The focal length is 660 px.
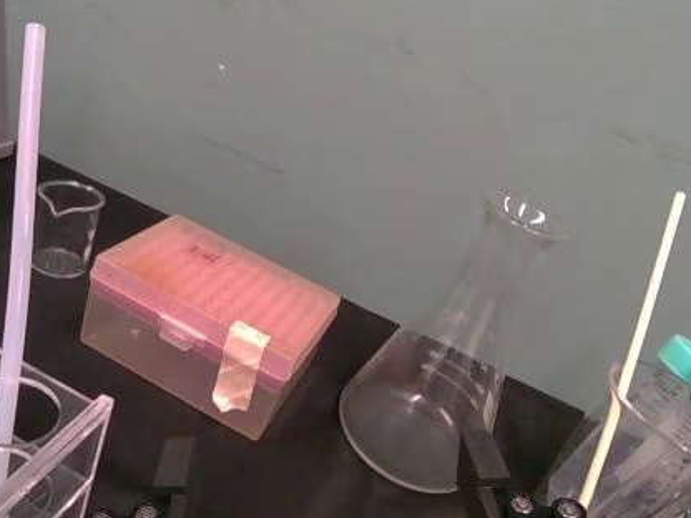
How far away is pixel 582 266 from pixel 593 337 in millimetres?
83

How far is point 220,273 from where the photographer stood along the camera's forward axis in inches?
14.08

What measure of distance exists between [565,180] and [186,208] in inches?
17.27

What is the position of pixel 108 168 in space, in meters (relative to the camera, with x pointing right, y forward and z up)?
(-0.304, 0.812, 0.116)

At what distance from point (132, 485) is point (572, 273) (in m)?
0.547

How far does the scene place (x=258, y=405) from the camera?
32.5 centimetres

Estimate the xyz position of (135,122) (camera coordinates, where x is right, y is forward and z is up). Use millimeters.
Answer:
(-259, 779, 169)

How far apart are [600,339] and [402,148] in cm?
29.5

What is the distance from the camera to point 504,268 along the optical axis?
1.025ft

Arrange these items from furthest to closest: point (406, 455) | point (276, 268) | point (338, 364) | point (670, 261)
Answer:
point (670, 261) → point (338, 364) → point (276, 268) → point (406, 455)

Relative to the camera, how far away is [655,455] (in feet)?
1.009

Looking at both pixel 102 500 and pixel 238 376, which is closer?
pixel 102 500

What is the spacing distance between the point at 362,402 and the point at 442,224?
0.402 meters

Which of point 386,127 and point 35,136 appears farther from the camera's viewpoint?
point 386,127

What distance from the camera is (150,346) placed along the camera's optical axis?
33.2cm

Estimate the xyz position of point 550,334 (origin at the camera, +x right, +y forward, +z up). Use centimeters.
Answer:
(22.3, 74.2, -8.2)

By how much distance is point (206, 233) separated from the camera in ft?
1.270

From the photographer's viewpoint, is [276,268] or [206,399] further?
[276,268]

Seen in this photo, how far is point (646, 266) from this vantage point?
691 mm

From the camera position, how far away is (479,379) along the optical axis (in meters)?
0.333

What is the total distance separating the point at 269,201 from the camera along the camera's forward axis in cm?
77.1

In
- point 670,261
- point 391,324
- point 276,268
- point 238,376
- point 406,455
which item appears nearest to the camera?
point 238,376

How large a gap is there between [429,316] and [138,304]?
0.482 ft
